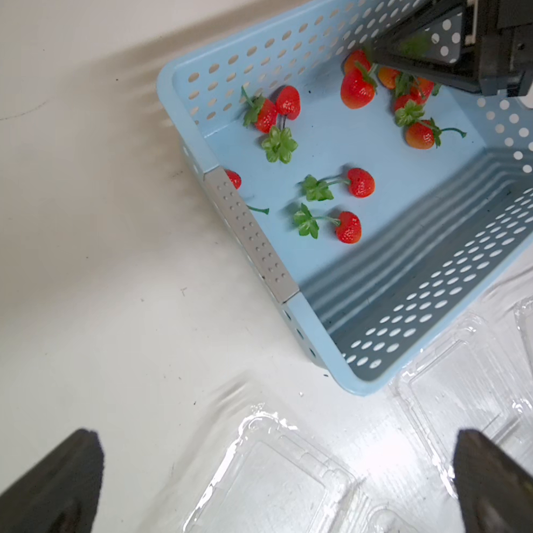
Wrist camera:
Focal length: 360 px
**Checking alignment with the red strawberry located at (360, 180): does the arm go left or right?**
right

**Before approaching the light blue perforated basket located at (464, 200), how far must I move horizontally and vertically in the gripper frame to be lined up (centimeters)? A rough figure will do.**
18 centimeters right, 3 centimeters down

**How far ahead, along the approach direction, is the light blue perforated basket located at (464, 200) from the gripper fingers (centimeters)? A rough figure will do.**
26 centimeters

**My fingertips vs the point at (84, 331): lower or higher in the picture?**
lower

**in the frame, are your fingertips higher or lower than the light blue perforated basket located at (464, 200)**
lower

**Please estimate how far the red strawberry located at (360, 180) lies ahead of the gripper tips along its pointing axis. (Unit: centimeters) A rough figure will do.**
23 centimeters

